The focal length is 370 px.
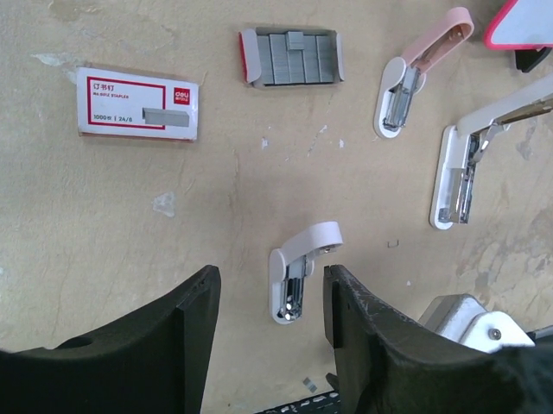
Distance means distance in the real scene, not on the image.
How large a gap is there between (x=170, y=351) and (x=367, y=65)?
29.4 cm

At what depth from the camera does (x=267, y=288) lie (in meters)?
0.302

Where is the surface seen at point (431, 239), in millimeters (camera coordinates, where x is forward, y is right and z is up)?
(379, 162, -34)

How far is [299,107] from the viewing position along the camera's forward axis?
0.958 ft

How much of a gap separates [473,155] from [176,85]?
271mm

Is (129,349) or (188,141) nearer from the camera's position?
(129,349)

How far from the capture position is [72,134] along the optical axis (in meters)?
0.229

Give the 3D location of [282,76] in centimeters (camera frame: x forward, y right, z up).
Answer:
(27.4, 0.4, 9.6)

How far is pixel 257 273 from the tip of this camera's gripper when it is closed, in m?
0.151

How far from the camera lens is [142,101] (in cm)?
22.8

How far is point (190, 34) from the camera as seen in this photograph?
25.0 centimetres

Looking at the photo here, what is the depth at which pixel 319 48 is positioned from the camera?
280 mm

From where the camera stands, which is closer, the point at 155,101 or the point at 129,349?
the point at 129,349

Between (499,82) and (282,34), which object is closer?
(282,34)

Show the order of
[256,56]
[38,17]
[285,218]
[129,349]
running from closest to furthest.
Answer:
[129,349] < [38,17] < [256,56] < [285,218]

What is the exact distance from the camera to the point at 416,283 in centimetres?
37.7

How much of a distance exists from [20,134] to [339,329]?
0.209 metres

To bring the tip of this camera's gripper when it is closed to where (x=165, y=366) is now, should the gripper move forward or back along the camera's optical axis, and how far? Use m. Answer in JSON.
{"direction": "back", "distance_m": 0.065}

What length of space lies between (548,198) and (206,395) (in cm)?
47.8

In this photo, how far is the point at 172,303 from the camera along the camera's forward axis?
10.0cm

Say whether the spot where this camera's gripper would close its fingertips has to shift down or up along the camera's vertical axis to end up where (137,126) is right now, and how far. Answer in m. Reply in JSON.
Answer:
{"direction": "up", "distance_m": 0.075}

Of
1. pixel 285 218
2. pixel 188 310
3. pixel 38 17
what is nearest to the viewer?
pixel 188 310

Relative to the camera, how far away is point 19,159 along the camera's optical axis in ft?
0.719

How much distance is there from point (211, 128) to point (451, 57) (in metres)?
0.254

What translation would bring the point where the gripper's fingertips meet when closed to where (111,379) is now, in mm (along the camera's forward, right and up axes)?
(-90, -26, 0)

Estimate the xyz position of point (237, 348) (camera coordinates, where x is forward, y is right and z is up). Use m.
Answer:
(0.297, -0.031, -0.113)

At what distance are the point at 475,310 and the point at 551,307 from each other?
466 mm
